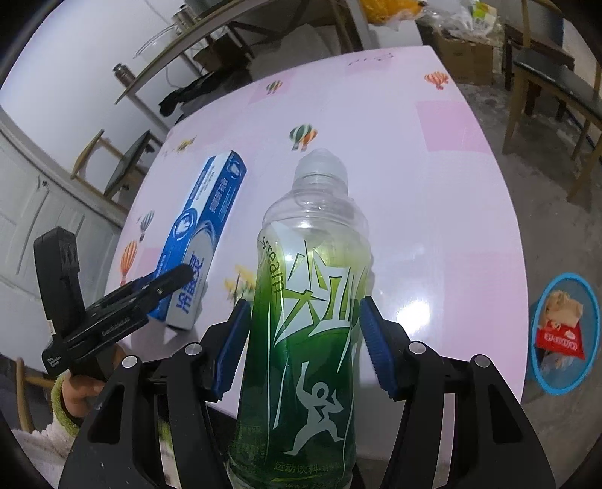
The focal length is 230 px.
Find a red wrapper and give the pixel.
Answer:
(561, 337)

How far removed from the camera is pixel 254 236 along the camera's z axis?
0.215 meters

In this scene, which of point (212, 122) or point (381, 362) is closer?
point (381, 362)

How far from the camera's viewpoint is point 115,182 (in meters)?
0.905

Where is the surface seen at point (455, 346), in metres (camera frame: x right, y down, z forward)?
(0.094, 0.063, 0.115)

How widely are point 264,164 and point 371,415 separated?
0.269 meters

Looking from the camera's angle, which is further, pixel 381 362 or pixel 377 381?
pixel 377 381

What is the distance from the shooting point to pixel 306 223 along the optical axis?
0.359 ft

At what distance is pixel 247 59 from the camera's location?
0.949 metres

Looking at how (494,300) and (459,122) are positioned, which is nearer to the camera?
(494,300)

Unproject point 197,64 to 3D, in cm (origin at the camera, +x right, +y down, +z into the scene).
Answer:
(-79.2, -132.4, 113.3)

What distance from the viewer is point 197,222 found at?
0.207 m

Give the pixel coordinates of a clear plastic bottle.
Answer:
(312, 301)

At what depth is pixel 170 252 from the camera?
0.201 m

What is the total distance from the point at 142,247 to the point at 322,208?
329 millimetres

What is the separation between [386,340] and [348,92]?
0.316m

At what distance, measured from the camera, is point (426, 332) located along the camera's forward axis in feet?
0.416

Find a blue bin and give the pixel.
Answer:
(538,361)

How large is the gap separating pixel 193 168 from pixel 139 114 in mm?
1496

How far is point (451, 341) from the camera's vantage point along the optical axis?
0.386ft
